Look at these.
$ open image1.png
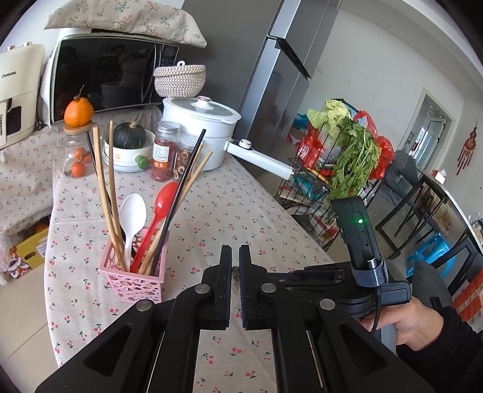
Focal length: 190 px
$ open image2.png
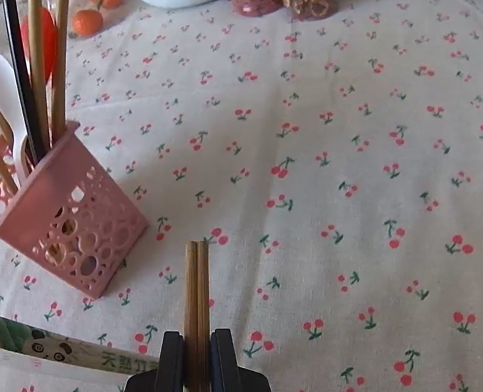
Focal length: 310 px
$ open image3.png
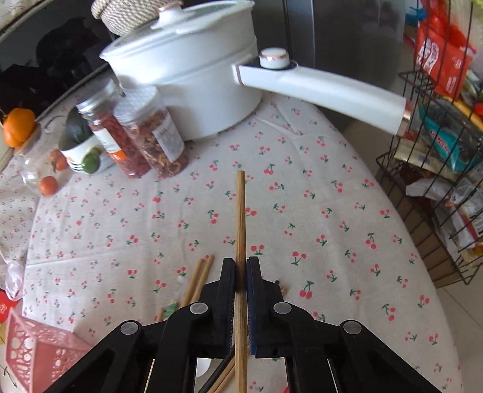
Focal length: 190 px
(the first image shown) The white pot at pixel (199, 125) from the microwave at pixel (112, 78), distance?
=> The vector from the white pot at pixel (199, 125) to the microwave at pixel (112, 78) has a length of 35.4 centimeters.
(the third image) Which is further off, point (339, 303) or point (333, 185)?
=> When point (339, 303) and point (333, 185) are compared by camera distance, the farther is point (333, 185).
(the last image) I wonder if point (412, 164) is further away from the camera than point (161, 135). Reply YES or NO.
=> YES.
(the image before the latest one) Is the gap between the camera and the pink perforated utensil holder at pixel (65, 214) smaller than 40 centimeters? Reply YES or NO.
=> YES.
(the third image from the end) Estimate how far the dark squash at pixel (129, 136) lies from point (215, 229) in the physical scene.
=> The direct distance between point (215, 229) and the dark squash at pixel (129, 136) works out to 32.7 centimeters.
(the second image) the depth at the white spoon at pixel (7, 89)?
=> From where the picture was taken, the white spoon at pixel (7, 89) is about 18.0 centimeters away.
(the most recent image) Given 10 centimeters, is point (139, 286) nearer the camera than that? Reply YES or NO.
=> NO.
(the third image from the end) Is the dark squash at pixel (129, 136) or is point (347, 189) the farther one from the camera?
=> Between the dark squash at pixel (129, 136) and point (347, 189), the object deeper in the scene is point (347, 189).
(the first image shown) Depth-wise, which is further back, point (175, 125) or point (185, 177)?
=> Between point (175, 125) and point (185, 177), the one lying at greater depth is point (175, 125).
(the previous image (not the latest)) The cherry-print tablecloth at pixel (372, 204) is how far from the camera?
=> In camera coordinates, the cherry-print tablecloth at pixel (372, 204) has a depth of 22.2 centimeters.
